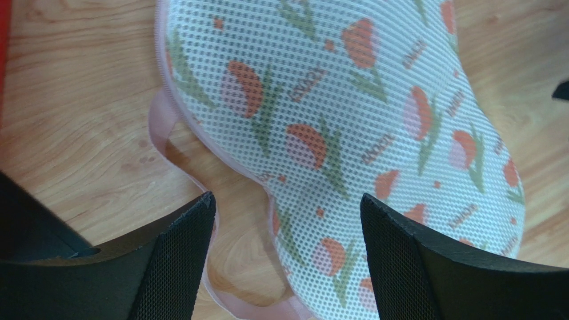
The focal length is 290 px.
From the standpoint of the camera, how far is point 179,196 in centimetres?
20.1

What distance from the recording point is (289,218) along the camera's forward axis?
186 mm

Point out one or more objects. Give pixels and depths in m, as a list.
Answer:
- laundry bag [347, 113]: 0.176 m

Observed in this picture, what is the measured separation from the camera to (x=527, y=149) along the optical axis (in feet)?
0.83

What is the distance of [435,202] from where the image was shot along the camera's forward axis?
0.20 metres

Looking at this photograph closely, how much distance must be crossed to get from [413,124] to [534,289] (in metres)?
0.15

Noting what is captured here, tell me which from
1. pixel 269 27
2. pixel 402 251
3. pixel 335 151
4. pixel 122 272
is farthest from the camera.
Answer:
pixel 335 151

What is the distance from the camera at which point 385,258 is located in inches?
4.28

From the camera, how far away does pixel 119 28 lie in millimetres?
176

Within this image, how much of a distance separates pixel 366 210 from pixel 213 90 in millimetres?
105

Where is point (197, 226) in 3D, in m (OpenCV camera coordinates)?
(-0.038, 0.026, 0.119)

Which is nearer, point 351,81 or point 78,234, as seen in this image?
point 351,81

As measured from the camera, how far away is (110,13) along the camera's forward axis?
0.17m

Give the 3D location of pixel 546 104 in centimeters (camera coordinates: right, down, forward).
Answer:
(22.3, -5.1, 24.7)

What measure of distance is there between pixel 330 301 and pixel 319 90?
13.9 cm

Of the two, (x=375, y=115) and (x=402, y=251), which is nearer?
(x=402, y=251)

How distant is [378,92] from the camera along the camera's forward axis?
177 mm

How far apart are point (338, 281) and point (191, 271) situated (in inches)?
4.51
